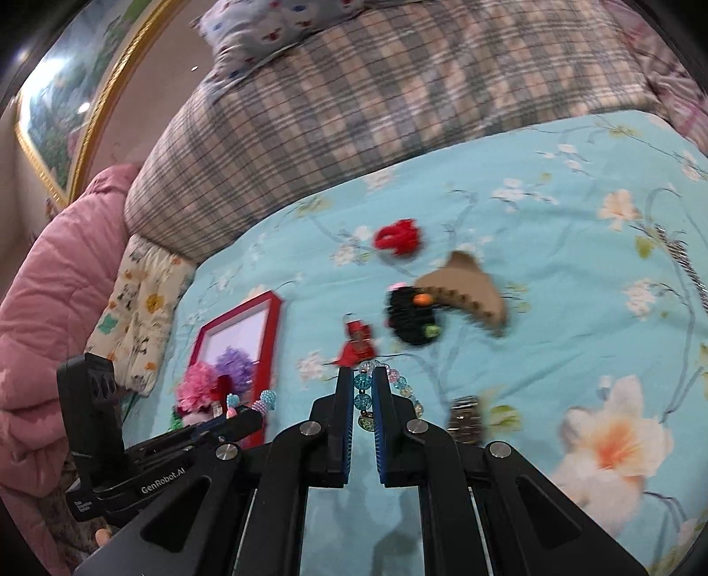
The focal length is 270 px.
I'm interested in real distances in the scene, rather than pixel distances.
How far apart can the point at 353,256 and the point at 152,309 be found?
649 millimetres

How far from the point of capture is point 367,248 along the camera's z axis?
1.296 feet

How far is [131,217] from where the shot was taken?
23.21 inches

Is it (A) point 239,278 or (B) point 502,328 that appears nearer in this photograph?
(B) point 502,328

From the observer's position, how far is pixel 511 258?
24.1 cm

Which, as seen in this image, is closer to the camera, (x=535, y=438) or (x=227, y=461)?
(x=227, y=461)

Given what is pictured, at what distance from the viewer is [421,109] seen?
0.375 m

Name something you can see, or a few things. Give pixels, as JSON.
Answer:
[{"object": "bead bracelet", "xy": [363, 390]}]

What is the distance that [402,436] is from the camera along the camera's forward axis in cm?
7.8

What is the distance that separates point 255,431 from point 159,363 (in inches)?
24.11

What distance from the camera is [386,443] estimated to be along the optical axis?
0.246 feet

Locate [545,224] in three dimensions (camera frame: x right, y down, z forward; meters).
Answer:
(0.195, -0.083, 0.229)

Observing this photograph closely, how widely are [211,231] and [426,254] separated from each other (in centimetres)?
55.6

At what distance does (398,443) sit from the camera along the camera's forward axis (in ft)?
0.247

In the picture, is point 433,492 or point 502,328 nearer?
point 433,492

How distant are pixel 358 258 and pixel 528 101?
1.389 ft

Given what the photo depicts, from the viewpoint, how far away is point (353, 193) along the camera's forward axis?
1.472ft

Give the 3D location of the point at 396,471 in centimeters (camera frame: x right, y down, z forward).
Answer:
(1.0, 4.7, 6.6)
